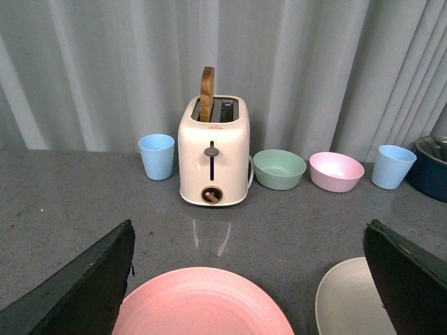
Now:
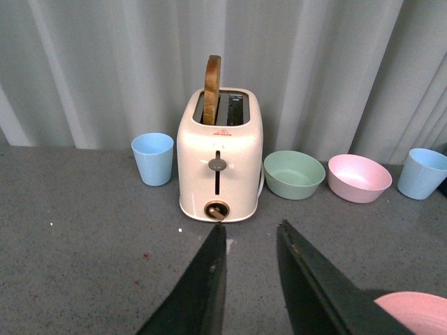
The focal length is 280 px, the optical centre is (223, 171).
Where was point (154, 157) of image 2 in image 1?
[158, 153]
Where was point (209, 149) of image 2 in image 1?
[205, 140]
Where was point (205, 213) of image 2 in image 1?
[202, 197]
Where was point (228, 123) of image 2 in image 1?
[220, 121]
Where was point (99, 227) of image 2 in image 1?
[110, 212]
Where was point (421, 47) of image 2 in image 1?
[382, 58]
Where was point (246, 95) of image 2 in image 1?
[236, 100]
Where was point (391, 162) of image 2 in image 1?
[367, 160]
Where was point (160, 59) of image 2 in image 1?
[163, 71]
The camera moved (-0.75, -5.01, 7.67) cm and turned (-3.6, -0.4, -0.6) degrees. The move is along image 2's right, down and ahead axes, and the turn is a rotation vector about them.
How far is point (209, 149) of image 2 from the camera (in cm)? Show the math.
In image 1: (205, 140)
Lens distortion: small
With the camera's turn undone = (205, 140) rotated by (3.6, 0.4, 0.6) degrees = (207, 122)
Parallax in y = 122 - 149 = -27 px
Pixels from centre = 122 - 171 = -49 px
Depth = (focal length × move down - pixels from centre × move ahead) / parallax = (280 × (-5.01) - (-49) × 7.67) / (-27) = (-1402.8 - (-375.83)) / (-27) = -1026.97 / (-27) = 38.0 cm
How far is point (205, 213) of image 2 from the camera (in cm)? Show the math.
In image 1: (202, 197)
Lens distortion: small
With the camera's turn undone = (202, 197) rotated by (3.6, 0.4, 0.6) degrees = (204, 179)
Parallax in y = 179 - 213 = -34 px
Pixels from centre = 179 - 171 = 8 px
Depth = (focal length × move down - pixels from centre × move ahead) / parallax = (280 × (-5.01) - 8 × 7.67) / (-34) = (-1402.8 - 61.36) / (-34) = -1464.16 / (-34) = 43.1 cm
